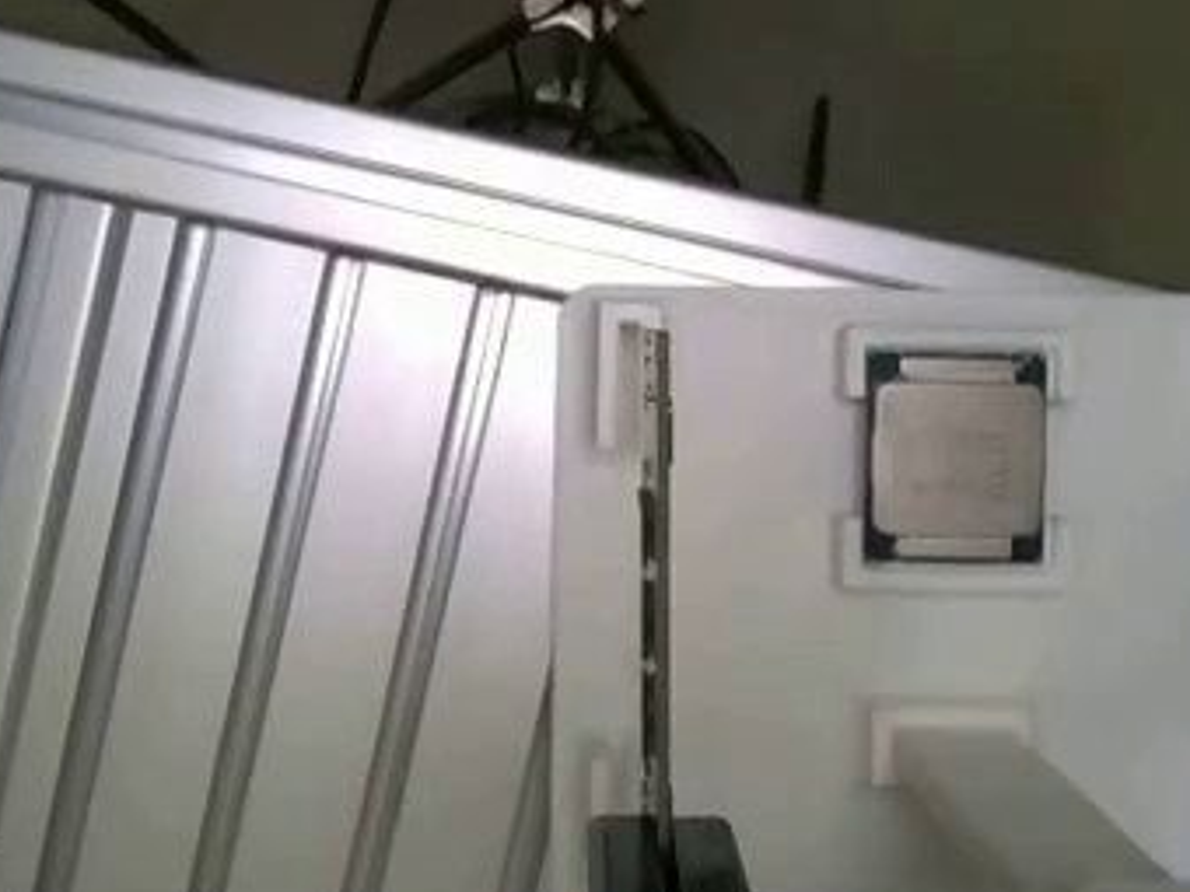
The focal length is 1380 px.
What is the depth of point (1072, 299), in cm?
35.3
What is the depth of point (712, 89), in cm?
120.1
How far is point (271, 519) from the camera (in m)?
0.357
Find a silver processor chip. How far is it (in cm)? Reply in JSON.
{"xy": [957, 432], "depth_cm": 33.9}
